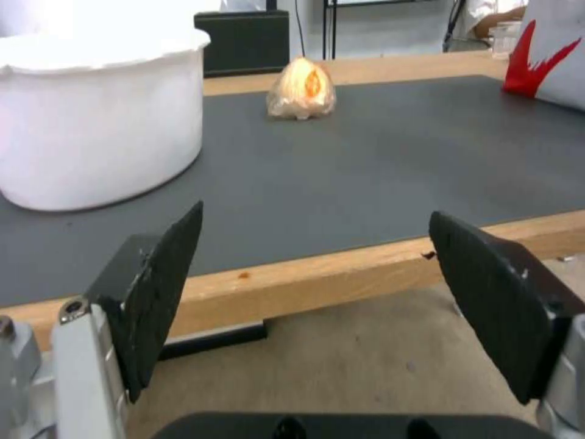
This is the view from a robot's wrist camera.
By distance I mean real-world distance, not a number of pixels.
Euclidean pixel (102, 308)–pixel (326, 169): 0.268 m.
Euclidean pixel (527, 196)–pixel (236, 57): 0.579 m.
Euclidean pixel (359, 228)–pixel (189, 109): 0.188 m.
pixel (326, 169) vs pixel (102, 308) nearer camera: Pixel (102, 308).
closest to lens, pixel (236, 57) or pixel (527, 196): Pixel (527, 196).
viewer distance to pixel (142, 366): 0.088 m.
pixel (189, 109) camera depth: 0.296 m.
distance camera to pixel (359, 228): 0.248 m.
